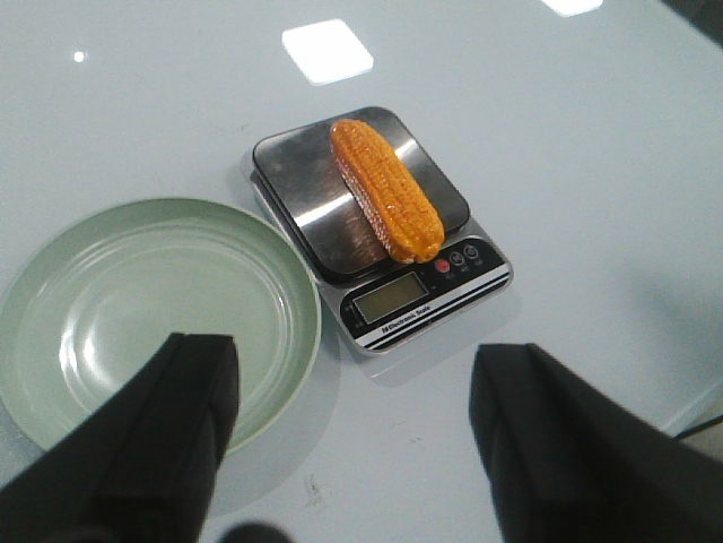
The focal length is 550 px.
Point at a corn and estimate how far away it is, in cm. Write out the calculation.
Location: (402, 217)
Edges: (360, 205), (409, 173)
Apparent size = √((409 − 360)² + (205 − 173)²) = 59 px
Real size ≈ 4.2 cm
Depth = focal length × real size / apparent size = 550 × 4.2 / 59 = 39.2 cm
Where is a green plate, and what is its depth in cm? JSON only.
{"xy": [147, 270], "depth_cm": 39.5}
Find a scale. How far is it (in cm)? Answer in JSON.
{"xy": [385, 300], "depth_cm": 39.4}
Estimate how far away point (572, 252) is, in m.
0.485
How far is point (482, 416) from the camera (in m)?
0.103
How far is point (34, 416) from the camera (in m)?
0.318
